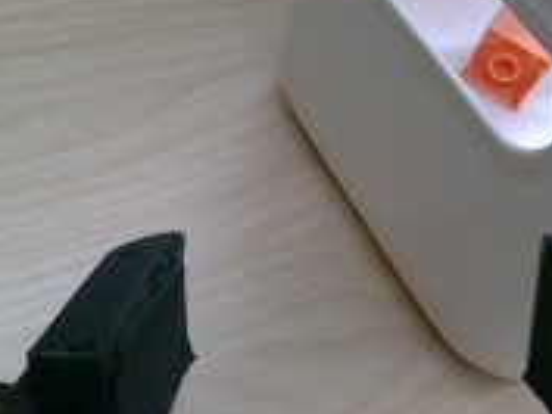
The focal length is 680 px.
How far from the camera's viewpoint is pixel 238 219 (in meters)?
0.243

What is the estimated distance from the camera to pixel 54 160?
0.241 metres

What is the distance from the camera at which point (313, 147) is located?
27.2cm

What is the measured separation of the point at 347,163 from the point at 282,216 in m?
0.031

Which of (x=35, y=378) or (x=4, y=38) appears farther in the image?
(x=4, y=38)

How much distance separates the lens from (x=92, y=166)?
0.796ft

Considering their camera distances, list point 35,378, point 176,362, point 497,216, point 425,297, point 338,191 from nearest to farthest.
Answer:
1. point 35,378
2. point 176,362
3. point 497,216
4. point 425,297
5. point 338,191

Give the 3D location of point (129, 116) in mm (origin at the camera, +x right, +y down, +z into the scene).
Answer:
(-55, -34, 260)

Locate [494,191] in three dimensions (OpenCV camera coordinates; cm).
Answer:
(5.8, -0.4, 17.7)

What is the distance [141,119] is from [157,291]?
183 mm

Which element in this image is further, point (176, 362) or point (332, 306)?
point (332, 306)

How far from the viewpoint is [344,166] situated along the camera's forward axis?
243mm

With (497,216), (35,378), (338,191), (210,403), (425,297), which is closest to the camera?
(35,378)

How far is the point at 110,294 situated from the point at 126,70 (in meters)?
0.205

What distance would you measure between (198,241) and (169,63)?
0.086 m

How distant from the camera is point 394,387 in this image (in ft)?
0.714

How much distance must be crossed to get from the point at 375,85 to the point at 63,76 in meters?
0.124

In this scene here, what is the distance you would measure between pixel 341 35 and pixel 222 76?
7.7 cm

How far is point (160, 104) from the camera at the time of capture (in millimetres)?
267

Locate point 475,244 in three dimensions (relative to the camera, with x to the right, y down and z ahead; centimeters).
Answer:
(5.7, 1.1, 19.1)

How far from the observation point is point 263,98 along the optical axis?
282mm

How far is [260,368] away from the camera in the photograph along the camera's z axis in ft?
0.693

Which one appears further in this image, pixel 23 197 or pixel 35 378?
pixel 23 197
